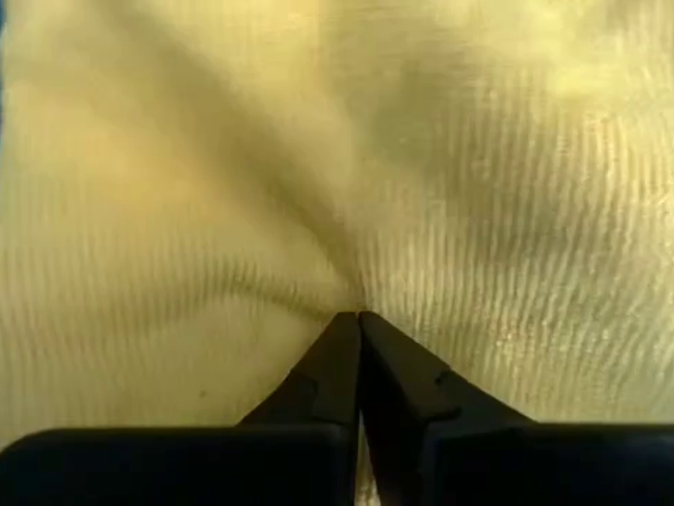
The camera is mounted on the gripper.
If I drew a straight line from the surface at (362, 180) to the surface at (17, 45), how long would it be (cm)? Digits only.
9
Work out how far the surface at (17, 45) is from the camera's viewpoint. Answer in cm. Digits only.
11
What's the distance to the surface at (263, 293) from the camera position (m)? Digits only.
0.11
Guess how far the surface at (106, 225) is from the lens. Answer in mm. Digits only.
104
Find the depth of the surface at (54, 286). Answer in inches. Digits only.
4
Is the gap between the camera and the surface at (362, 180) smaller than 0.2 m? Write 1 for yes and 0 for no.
1
